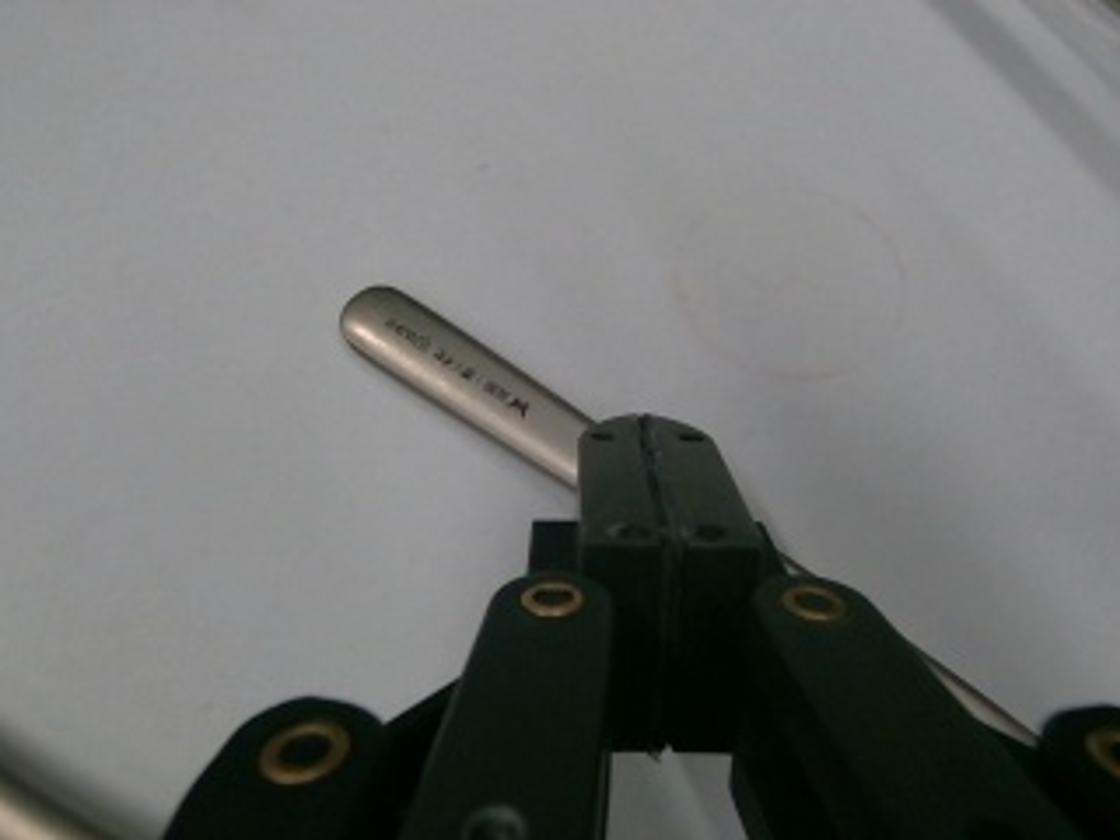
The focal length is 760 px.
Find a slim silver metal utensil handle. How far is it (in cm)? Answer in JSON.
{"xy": [446, 365], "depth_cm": 12.9}
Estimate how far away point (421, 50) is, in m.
0.159
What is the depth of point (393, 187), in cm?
14.5
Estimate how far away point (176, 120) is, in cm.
15.6
